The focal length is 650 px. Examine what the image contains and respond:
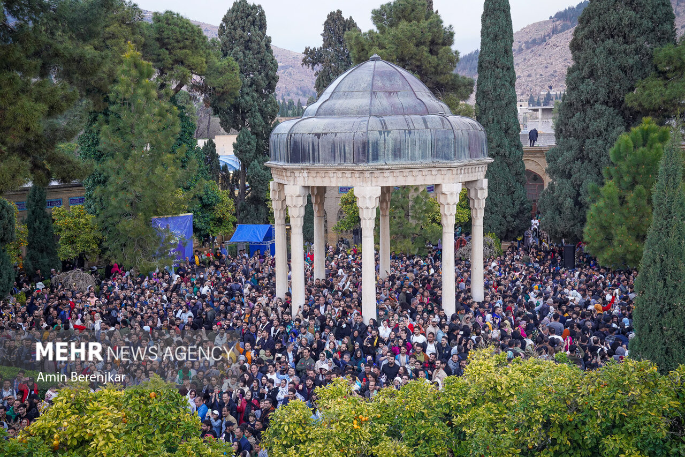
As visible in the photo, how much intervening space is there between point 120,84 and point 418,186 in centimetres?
1276

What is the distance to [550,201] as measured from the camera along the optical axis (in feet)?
96.3

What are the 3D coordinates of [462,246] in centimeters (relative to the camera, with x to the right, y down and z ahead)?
(560, 85, 3027)

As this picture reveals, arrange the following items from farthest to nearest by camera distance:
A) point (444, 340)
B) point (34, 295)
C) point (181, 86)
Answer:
point (181, 86) > point (34, 295) > point (444, 340)

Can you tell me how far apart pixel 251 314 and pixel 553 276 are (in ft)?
35.8

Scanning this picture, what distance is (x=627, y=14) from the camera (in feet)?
85.2

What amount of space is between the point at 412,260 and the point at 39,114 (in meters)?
14.6

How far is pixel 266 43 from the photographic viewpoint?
123ft

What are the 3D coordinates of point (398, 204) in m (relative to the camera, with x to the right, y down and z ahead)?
(2.40, -1.00, 27.64)

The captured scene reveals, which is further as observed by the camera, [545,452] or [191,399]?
[191,399]

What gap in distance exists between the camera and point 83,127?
25.6 metres

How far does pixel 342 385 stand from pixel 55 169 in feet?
40.4

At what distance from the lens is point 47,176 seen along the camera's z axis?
57.9 feet

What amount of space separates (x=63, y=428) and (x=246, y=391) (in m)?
4.82

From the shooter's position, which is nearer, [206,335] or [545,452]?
[545,452]

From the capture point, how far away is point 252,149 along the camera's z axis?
35.7 meters

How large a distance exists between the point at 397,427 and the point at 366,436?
33.1 inches

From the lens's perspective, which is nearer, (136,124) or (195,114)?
(136,124)

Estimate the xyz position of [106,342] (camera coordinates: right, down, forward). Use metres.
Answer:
(-5.54, 2.68, 15.24)

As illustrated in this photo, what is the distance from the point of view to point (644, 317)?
478 inches

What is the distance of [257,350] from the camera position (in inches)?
604

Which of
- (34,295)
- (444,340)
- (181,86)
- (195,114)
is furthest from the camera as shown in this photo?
(195,114)

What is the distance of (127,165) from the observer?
2302 cm
